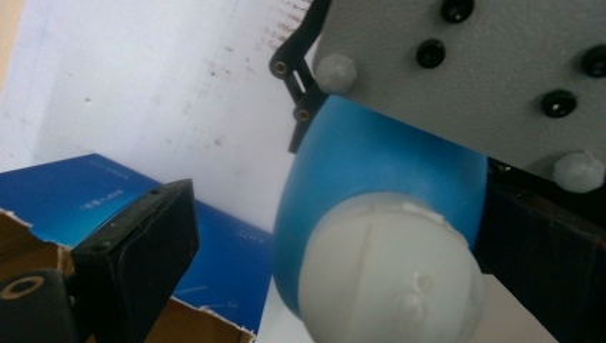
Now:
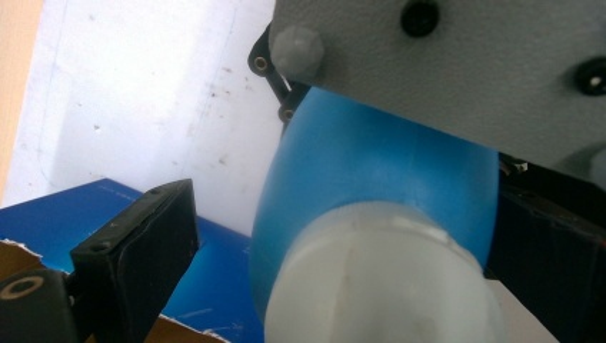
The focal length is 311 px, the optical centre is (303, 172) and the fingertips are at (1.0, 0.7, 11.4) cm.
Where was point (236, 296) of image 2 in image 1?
[231, 276]
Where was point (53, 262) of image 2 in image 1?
[44, 232]
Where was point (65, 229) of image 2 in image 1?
[53, 201]
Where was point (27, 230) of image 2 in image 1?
[14, 201]
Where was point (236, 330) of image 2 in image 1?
[231, 308]
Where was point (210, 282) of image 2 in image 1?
[205, 261]
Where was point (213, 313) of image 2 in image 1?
[209, 291]
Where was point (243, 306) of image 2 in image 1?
[237, 285]
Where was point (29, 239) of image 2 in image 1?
[17, 209]
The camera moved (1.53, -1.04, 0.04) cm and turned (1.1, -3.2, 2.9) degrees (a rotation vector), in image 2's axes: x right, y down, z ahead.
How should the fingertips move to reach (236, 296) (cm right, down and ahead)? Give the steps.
Match in image 1: (231, 276)
Lens distortion: small
Corrected for the turn = (231, 276) rotated by (-1.1, 3.2, -2.9) degrees = (254, 285)
Disparity in x = 254 - 236 = 18 px
Pixels from centre = 254 - 303 = -49 px
Depth = (focal length * move right - pixels from centre * move ahead) / disparity = (311 * 1.53 - (-49) * 0.04) / 18 = (475.83 - (-1.96)) / 18 = 477.79 / 18 = 26.5 cm
Right of the camera = (x - centre x) * depth / focal length = (236 - 303) * 26.5 / 311 = -5.7 cm
Down from the camera = (y - centre y) * depth / focal length = (296 - 172) * 26.5 / 311 = 10.6 cm
From the fingertips = (right, down, depth) - fingertips = (-5.7, 10.6, 26.5) - (1.0, 0.7, 11.4) = (-6.7, 9.9, 15.1) cm
Between the fingers? no
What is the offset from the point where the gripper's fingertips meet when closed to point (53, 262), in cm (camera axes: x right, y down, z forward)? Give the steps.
Match in image 1: (44, 232)
Lens distortion: small
Corrected for the turn = (44, 232) rotated by (-1.1, 3.2, -2.9) degrees = (74, 248)
Disparity in x = 74 - 53 = 21 px
Pixels from centre = 74 - 303 = -229 px
Depth = (focal length * move right - pixels from centre * move ahead) / disparity = (311 * 1.53 - (-229) * 0.04) / 21 = (475.83 - (-9.16)) / 21 = 484.99 / 21 = 23.1 cm
Right of the camera ≈ -18.8 cm
Down from the camera ≈ 6.8 cm
From the fingertips = (right, down, depth) - fingertips = (-18.8, 6.8, 23.1) - (1.0, 0.7, 11.4) = (-19.8, 6.1, 11.7) cm
Between the fingers? no
